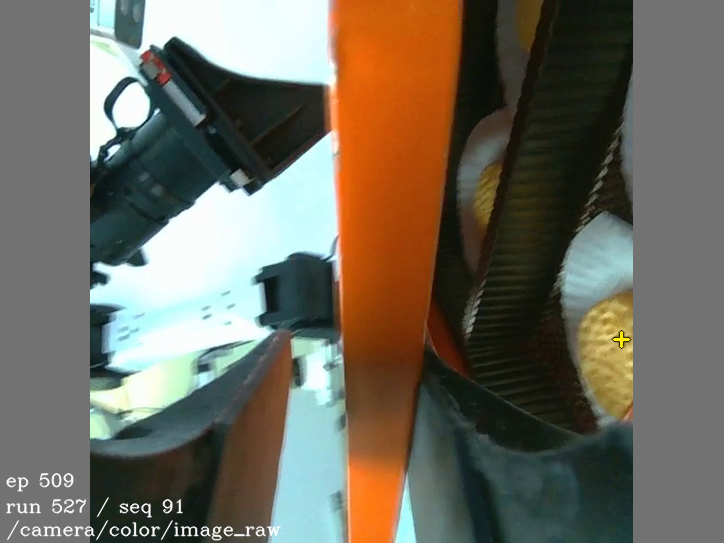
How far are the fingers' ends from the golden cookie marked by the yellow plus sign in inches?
4.5 inches.
